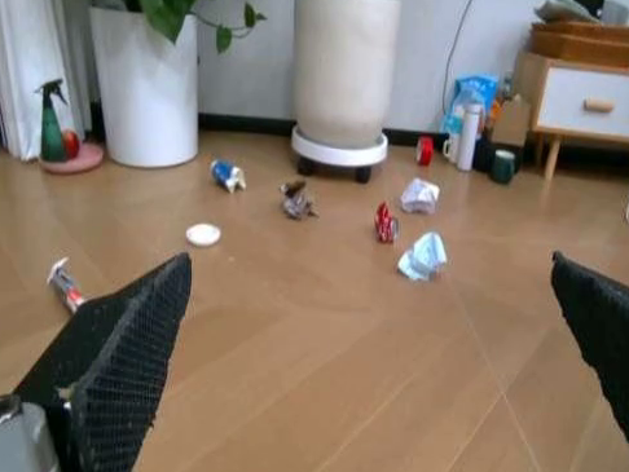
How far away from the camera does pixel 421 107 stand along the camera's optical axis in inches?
81.33

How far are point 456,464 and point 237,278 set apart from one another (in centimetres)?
61.8

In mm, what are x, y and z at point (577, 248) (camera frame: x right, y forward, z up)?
(869, 1334, -32)

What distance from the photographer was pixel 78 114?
1736mm

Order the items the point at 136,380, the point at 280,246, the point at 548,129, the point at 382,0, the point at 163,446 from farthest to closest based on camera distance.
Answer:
the point at 548,129, the point at 382,0, the point at 280,246, the point at 163,446, the point at 136,380

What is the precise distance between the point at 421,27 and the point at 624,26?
825 mm

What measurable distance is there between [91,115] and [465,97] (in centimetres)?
173.5

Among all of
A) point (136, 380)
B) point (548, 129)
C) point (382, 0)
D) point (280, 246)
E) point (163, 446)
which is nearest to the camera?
point (136, 380)

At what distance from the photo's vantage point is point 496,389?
2.644 ft

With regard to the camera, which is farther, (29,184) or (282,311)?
(29,184)

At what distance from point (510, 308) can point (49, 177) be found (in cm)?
152.8

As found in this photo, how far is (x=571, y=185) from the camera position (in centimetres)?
183.0

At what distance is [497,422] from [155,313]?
2.593 ft

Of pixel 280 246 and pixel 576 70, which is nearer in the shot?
pixel 280 246

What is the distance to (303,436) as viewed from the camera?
693 mm

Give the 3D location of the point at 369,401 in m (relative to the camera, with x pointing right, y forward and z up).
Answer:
(0.103, 0.765, -0.232)

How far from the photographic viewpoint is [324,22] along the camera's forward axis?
1.467 m

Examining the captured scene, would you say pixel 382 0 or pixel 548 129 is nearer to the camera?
pixel 382 0

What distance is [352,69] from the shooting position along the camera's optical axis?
1.492 m

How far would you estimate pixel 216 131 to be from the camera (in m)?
2.077

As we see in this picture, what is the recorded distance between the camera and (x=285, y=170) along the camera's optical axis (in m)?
1.705

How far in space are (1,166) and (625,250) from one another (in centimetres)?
220.0

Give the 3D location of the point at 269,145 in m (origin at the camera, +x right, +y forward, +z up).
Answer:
(-0.208, 1.962, 0.316)
